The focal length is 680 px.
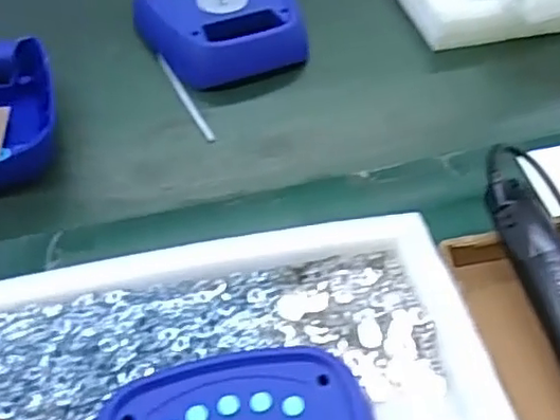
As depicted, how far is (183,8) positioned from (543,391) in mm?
480

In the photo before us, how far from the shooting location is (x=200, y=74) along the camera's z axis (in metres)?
0.65

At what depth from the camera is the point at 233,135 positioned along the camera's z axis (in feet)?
2.02

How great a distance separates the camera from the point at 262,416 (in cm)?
38.5

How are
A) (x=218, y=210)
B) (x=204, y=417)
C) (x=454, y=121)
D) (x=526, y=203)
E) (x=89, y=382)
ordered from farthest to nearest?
(x=454, y=121) → (x=218, y=210) → (x=526, y=203) → (x=89, y=382) → (x=204, y=417)

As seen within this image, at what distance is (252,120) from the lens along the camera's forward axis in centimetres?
63.0

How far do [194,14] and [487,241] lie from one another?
1.208ft

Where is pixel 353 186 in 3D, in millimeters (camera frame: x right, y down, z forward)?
(62, -20, 571)

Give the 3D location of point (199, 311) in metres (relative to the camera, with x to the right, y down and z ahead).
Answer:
(-0.054, 0.067, 0.454)

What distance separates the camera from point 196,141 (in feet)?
2.02

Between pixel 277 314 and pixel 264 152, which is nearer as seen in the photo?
pixel 277 314

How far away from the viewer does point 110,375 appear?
1.400 feet

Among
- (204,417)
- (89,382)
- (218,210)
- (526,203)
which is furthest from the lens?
(218,210)

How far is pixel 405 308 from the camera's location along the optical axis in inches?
18.29

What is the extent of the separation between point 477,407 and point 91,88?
0.47 metres

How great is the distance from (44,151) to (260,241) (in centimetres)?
21.0

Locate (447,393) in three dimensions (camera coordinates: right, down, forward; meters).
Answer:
(0.106, 0.116, 0.433)

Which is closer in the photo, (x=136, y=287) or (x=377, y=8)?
(x=136, y=287)

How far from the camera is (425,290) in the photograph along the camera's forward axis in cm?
46.6

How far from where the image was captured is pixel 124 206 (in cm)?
56.6

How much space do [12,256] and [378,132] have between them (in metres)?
0.33

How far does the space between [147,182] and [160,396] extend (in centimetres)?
23.9

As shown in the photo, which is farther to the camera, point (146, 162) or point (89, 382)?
point (146, 162)
